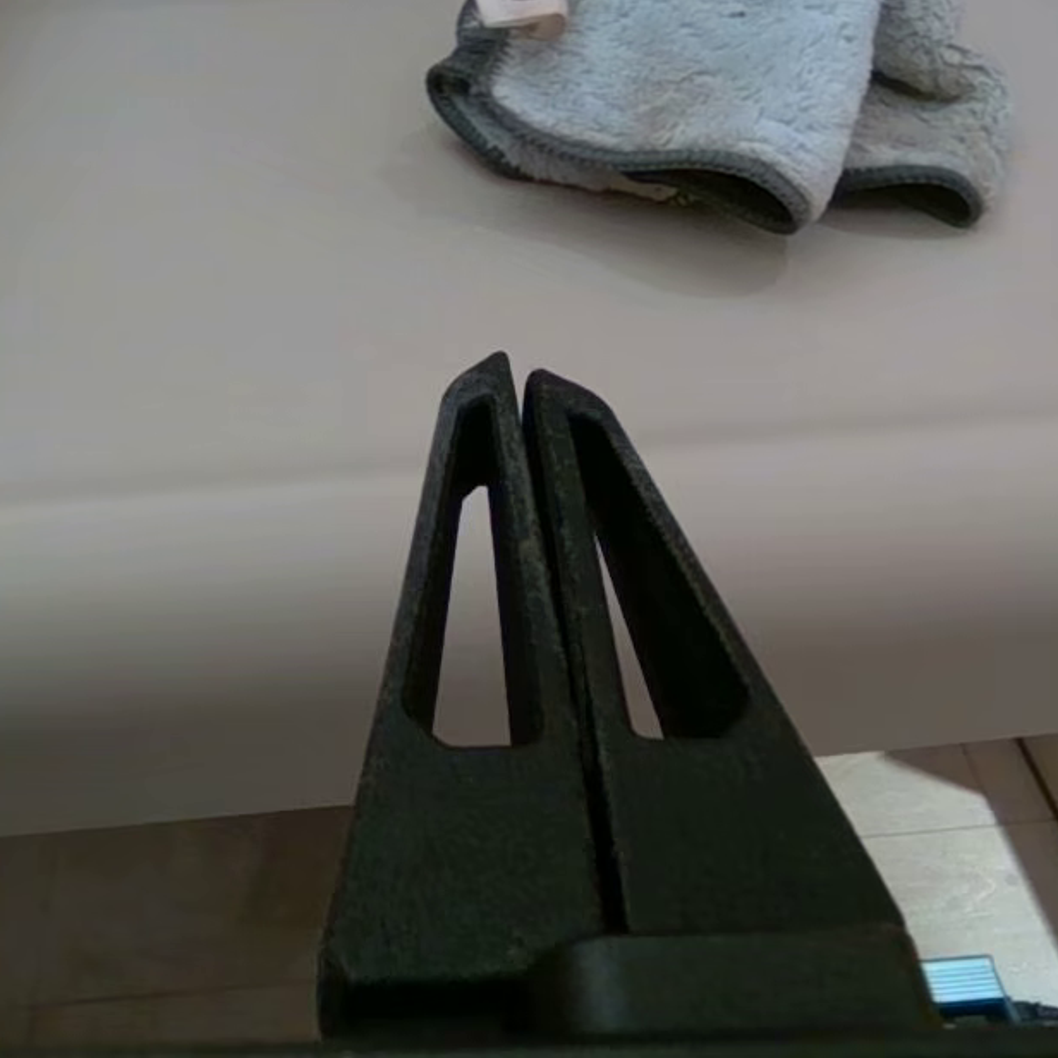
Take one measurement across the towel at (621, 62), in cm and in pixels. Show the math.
True size ≈ 14.4 cm
Edges: (429, 72), (962, 46)
Apparent size = √((962 − 429)² + (72 − 46)²) = 534 px
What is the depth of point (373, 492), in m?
0.211
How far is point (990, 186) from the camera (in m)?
0.279
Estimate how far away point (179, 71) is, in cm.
34.1
